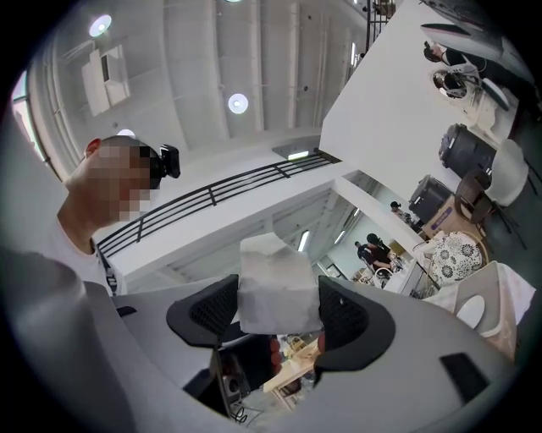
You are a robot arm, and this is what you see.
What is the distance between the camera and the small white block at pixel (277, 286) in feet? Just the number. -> 0.3
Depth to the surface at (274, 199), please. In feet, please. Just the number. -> 5.9
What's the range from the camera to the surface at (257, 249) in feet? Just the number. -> 0.3
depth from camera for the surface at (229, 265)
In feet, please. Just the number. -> 8.0
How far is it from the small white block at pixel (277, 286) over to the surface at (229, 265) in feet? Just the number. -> 8.9
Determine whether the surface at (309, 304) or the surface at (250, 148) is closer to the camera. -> surface at (309, 304)
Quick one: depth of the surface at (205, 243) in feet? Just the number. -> 4.7
